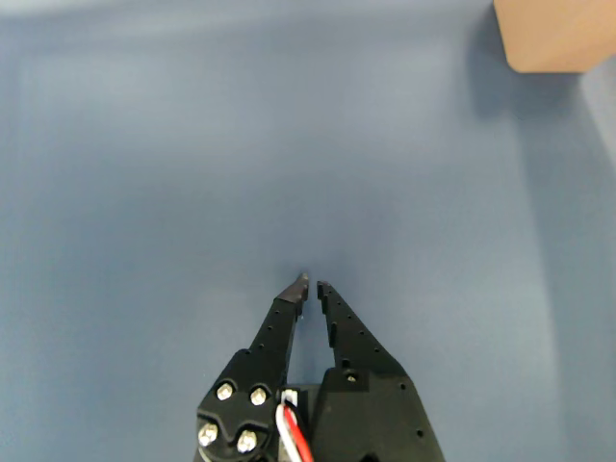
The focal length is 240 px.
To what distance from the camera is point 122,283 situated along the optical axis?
164 millimetres

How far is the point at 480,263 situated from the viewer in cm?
16.0

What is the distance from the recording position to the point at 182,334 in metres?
0.160

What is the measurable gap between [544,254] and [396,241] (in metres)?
0.101

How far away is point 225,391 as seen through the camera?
8.0 centimetres

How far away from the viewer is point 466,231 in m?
0.163

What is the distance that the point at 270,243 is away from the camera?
165 mm

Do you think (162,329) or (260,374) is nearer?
(260,374)

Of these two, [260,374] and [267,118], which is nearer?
[260,374]

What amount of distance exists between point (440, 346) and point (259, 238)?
0.140 metres

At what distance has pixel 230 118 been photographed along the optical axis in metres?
0.176

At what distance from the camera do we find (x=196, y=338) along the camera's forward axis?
15.9 cm

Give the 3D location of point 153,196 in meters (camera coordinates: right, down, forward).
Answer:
(-0.107, -0.025, 0.171)

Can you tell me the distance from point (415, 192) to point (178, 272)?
174 mm

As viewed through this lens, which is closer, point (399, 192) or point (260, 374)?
point (260, 374)

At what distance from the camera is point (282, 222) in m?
0.166

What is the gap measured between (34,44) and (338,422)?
1.101ft

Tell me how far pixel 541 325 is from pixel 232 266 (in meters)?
0.211

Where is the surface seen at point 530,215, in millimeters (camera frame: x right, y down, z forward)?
(159, -11, 163)

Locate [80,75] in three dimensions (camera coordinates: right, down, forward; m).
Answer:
(-0.175, -0.123, 0.183)

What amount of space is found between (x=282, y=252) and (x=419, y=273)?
9.4cm
